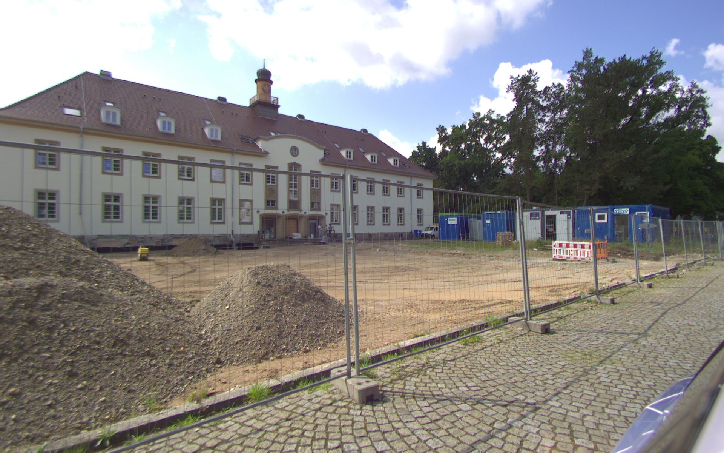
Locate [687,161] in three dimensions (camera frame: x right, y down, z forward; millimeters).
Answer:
(47984, -8514, 54401)

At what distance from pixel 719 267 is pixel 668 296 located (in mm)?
10173

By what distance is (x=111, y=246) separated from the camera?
31815 mm

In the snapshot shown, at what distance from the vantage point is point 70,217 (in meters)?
30.0

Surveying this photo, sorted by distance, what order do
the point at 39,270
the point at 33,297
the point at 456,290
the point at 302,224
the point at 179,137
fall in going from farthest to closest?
1. the point at 302,224
2. the point at 179,137
3. the point at 456,290
4. the point at 39,270
5. the point at 33,297

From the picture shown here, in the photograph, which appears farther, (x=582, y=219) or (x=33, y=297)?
(x=582, y=219)

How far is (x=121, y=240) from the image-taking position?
32289mm

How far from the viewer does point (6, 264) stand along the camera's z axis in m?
5.07

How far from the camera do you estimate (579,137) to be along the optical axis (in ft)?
145

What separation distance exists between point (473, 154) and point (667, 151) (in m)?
31.1

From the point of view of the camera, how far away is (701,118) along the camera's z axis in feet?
151

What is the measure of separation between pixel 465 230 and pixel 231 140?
26125 millimetres

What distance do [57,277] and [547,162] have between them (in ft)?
191

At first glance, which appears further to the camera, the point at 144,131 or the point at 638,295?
the point at 144,131

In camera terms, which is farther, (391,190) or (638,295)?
(391,190)

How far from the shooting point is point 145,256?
2703 centimetres

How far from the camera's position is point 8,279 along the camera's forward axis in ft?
16.2

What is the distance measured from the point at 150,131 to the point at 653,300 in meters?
37.4

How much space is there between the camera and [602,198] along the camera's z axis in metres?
52.0

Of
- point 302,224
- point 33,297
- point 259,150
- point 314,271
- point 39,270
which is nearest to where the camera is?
point 33,297

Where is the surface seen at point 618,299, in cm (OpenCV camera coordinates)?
(572, 162, 821)

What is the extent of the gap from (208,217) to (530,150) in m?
42.5

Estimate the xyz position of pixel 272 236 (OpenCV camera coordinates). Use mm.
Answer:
(-9617, 1582, 42418)
